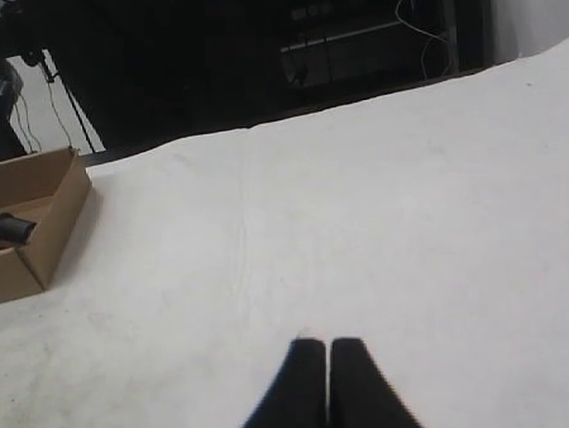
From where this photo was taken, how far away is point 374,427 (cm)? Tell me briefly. The camera sees point 374,427 at a depth of 8.3 centimetres.
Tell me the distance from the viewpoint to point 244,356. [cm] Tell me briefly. Point 244,356 lies at roughly 34.5 centimetres from the camera.
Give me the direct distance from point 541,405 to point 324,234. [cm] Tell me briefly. Point 324,234 lies at a distance from point 541,405 of about 18.5 centimetres.
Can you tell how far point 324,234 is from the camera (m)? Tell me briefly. Point 324,234 appears at a camera distance of 0.419 metres.
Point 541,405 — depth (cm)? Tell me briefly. Point 541,405 sits 27.3 centimetres from the camera.
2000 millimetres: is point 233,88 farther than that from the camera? no
